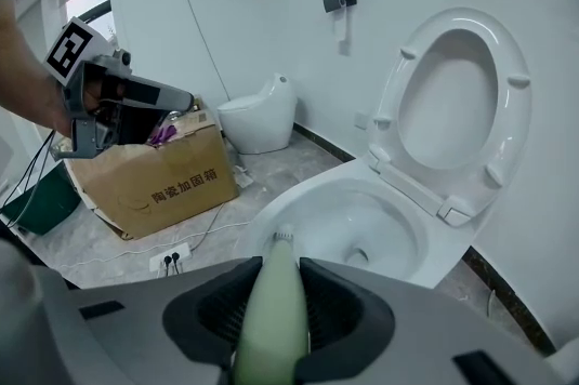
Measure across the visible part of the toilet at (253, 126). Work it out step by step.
Physical size ≈ 63.1 cm
Edge pixels: (229, 140), (296, 101)
Apparent size = √((296 - 229)² + (140 - 101)²) = 78 px
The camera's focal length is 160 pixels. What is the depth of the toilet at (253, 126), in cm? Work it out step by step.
Distance from the camera = focal length × physical size / apparent size = 160 × 63.1 / 78 = 129.4 cm
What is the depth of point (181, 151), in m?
0.679
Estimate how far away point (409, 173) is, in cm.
34.2
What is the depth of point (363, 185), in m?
0.423
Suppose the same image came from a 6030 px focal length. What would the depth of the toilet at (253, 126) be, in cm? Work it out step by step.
Distance from the camera = focal length × physical size / apparent size = 6030 × 63.1 / 78 = 4878.1 cm
